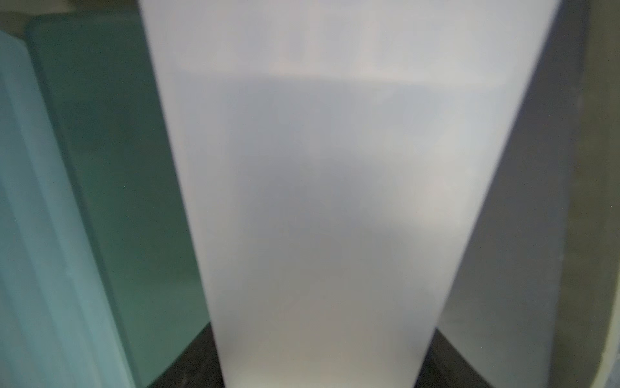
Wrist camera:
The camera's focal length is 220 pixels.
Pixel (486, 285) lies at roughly 4 inches from the camera.
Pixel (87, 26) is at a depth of 4 inches.
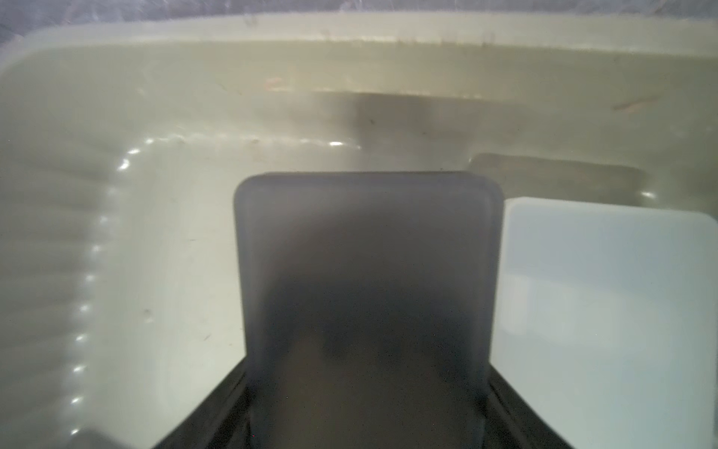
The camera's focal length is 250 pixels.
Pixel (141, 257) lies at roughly 6 inches from the camera.
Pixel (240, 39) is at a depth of 3 inches.
